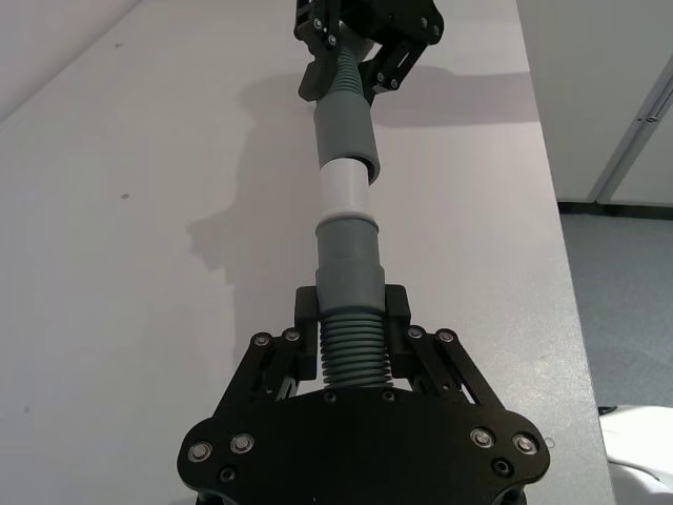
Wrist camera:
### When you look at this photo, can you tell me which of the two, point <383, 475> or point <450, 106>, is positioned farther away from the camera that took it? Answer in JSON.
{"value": "point <450, 106>"}

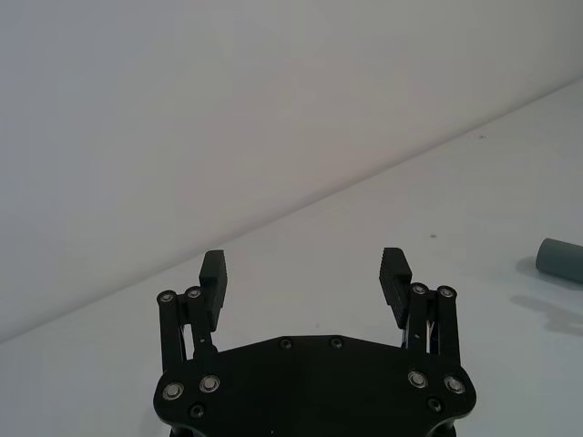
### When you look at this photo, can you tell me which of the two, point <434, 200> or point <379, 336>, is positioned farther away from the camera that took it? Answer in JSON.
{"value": "point <434, 200>"}

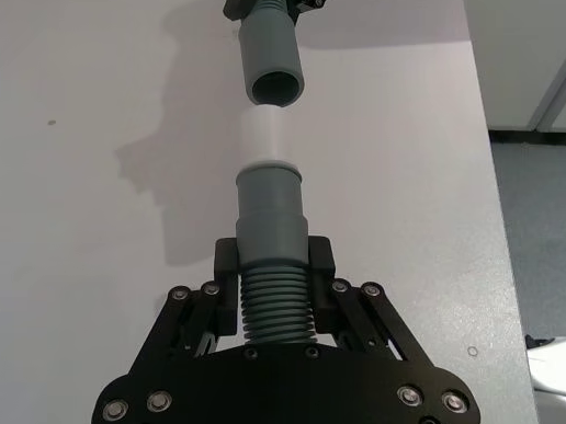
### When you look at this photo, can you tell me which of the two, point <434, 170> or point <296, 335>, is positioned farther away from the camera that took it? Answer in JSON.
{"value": "point <434, 170>"}

